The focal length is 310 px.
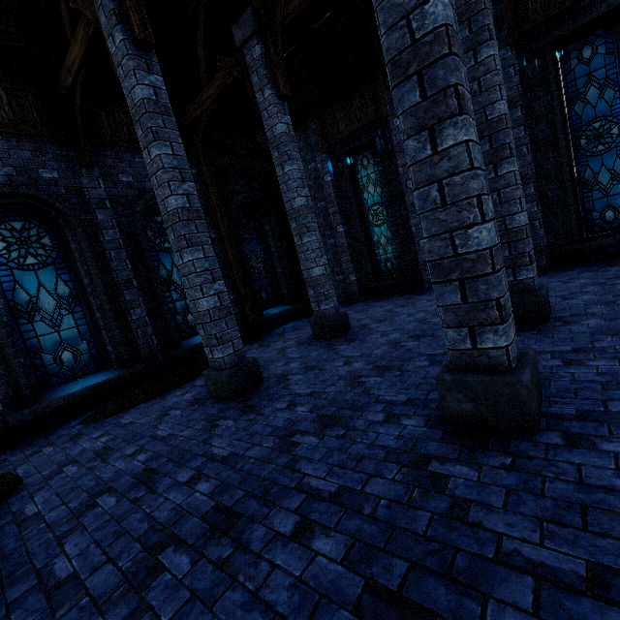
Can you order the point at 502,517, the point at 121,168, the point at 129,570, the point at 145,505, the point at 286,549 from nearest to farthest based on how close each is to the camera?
the point at 502,517, the point at 286,549, the point at 129,570, the point at 145,505, the point at 121,168

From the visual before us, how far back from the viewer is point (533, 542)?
1.69 m

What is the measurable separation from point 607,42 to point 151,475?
12.2 m

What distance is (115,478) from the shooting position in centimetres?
360

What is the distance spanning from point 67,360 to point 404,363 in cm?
710

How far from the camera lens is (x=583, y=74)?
7438 millimetres

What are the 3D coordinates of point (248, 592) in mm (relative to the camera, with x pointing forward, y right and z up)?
(1837, -365, -1673)

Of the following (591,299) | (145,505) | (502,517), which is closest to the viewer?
(502,517)

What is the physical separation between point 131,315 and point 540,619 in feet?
26.9

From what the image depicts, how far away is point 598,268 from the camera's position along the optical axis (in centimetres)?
728

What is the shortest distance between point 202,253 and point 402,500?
14.2 feet

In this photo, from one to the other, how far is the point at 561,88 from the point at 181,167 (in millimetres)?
9320

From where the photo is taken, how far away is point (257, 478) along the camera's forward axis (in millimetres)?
2893

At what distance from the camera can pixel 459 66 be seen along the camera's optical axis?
7.57 feet

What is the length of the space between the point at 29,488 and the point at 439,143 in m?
5.95

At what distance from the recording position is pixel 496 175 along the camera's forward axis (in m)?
4.72

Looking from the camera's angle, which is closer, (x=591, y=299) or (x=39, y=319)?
(x=591, y=299)

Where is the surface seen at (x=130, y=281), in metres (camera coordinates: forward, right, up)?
(7.54, -4.37, 0.70)

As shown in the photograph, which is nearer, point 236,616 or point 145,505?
point 236,616

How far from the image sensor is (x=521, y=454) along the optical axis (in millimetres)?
2320

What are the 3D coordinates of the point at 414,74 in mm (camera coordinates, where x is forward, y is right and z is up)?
(2383, 800, 1813)

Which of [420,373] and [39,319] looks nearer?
[420,373]

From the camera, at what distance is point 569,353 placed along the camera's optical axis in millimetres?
3662
